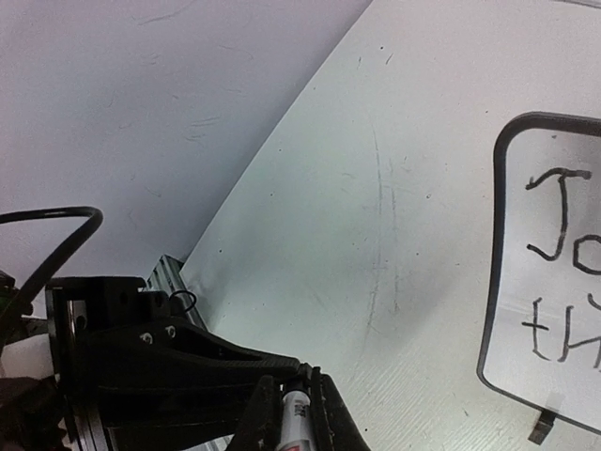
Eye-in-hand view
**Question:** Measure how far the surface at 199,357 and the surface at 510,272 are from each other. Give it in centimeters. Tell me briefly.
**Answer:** Just about 15.6 cm.

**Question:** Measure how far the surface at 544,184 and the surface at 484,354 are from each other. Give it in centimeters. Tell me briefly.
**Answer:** Just about 14.3 cm.

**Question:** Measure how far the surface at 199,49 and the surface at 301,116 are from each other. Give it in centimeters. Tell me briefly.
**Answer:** Just about 21.0 cm.

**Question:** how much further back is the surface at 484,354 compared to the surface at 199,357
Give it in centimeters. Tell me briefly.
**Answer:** About 7.4 cm.

